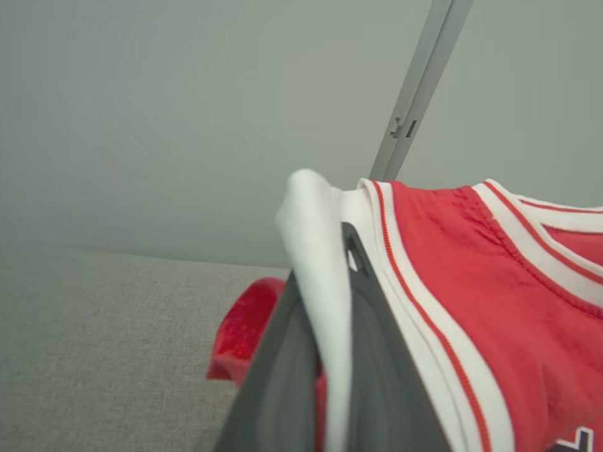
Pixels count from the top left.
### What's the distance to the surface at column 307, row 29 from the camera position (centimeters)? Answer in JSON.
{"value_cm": 42.5}

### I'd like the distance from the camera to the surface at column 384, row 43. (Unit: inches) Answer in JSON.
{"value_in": 17.5}

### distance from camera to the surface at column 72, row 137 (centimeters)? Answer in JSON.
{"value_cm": 47.7}

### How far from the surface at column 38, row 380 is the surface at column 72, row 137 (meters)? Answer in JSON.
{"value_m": 0.406}

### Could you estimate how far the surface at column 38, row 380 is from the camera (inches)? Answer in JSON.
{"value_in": 7.9}

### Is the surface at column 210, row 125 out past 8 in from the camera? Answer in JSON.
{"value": true}

